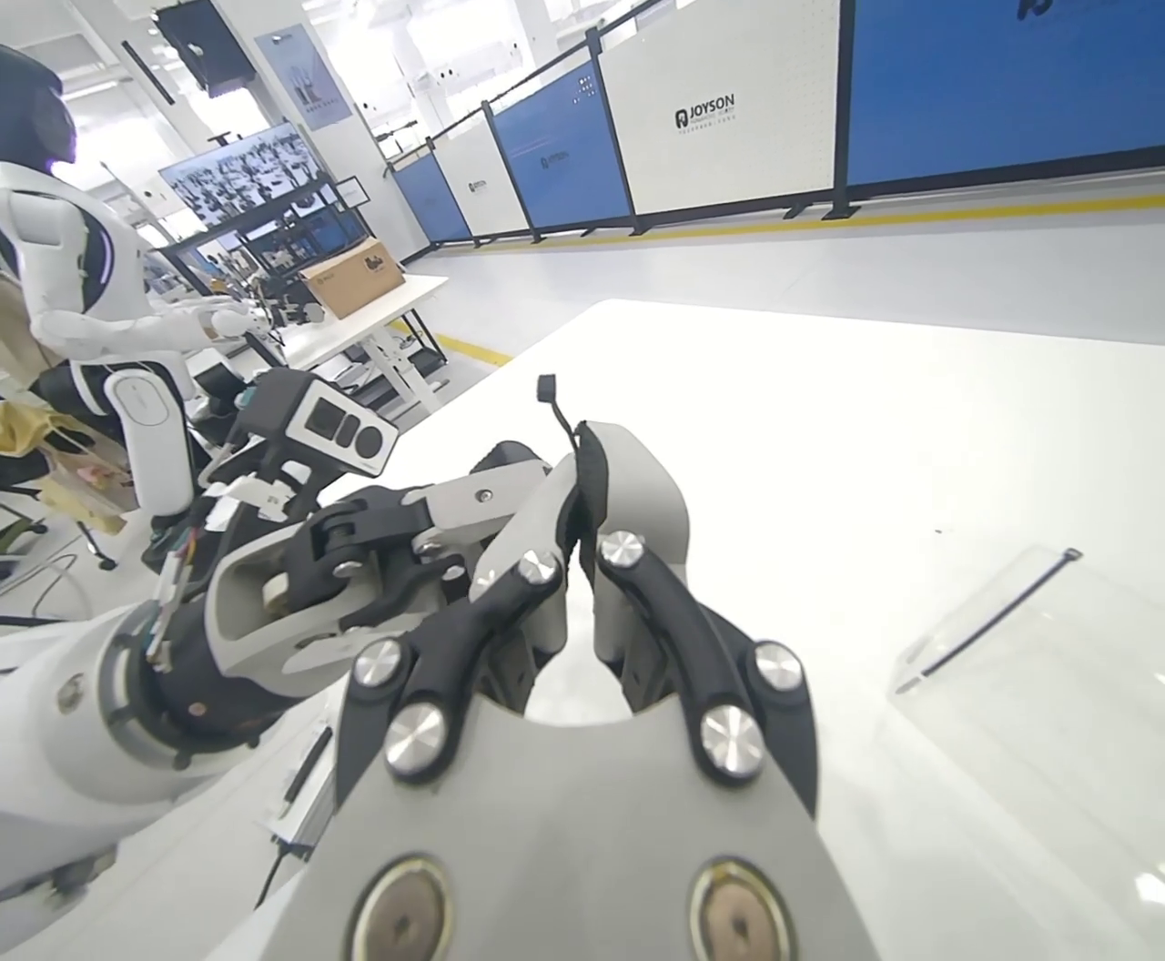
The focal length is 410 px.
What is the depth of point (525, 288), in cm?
286.7
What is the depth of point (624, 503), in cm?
9.6
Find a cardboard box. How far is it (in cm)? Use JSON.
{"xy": [353, 278], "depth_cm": 147.0}
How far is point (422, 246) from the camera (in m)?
4.524
